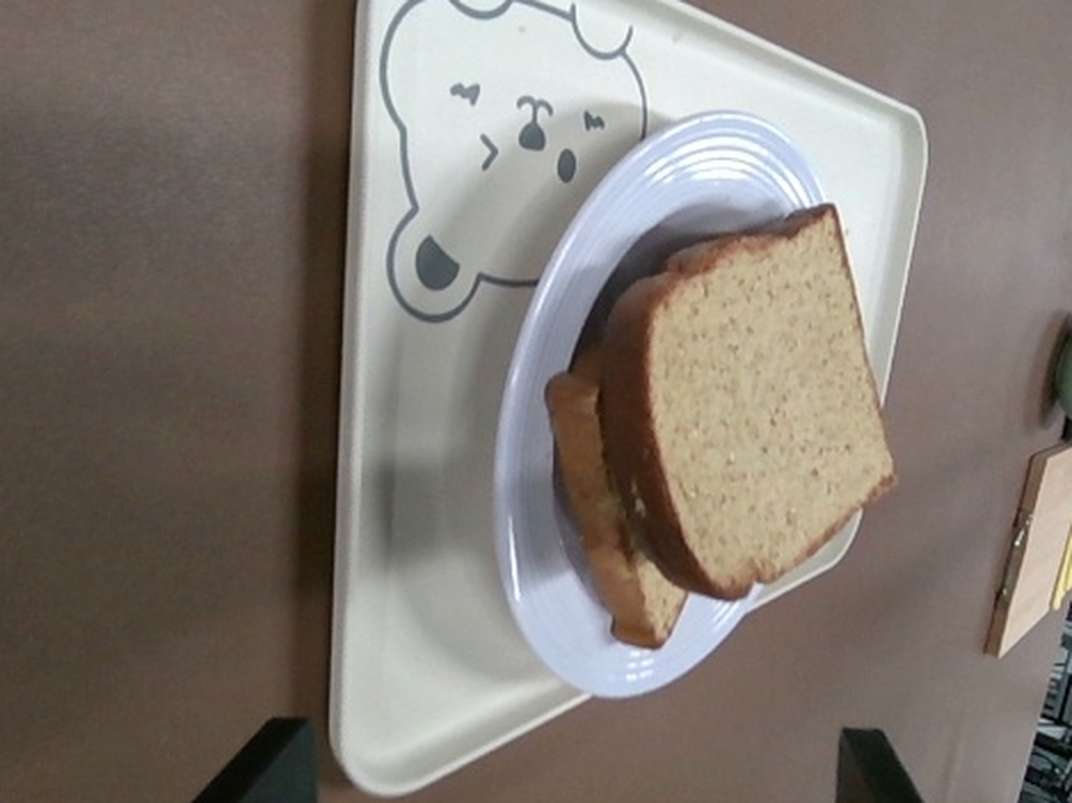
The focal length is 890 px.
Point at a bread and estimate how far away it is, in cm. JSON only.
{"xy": [741, 401], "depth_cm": 28.5}
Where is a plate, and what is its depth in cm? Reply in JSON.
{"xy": [721, 172], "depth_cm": 31.6}
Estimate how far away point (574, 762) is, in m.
0.382
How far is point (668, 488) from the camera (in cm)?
25.8
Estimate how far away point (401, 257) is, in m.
0.253
